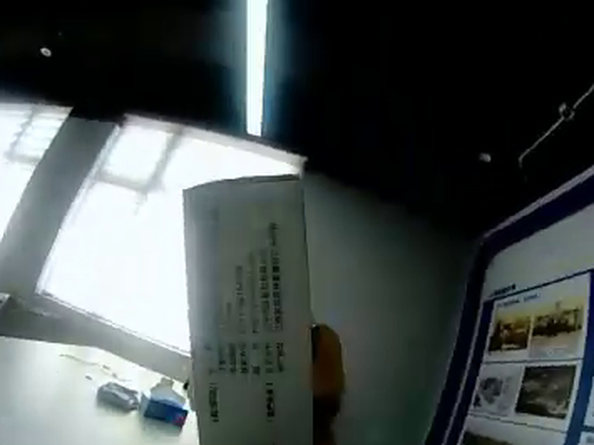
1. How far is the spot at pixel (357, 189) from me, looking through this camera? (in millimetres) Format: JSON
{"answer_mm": 2910}
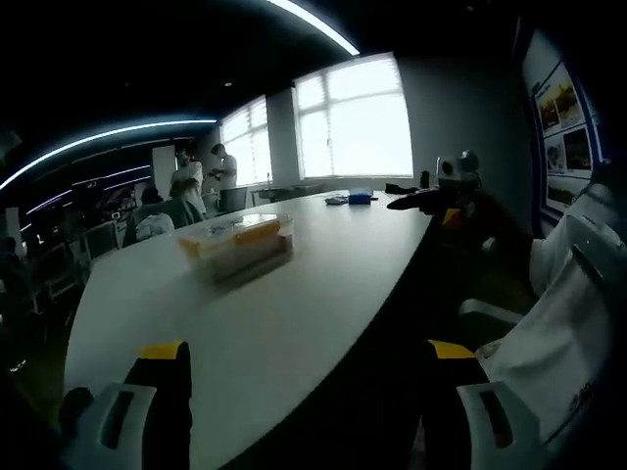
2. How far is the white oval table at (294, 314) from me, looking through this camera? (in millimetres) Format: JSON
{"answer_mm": 274}
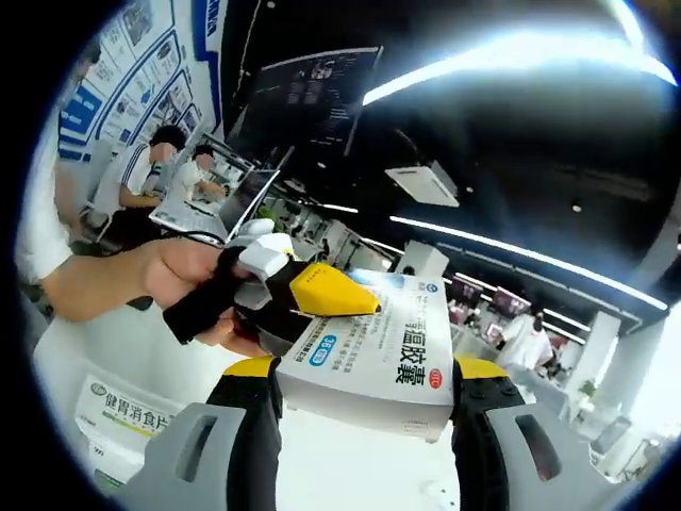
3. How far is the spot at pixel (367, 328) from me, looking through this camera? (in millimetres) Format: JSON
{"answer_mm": 119}
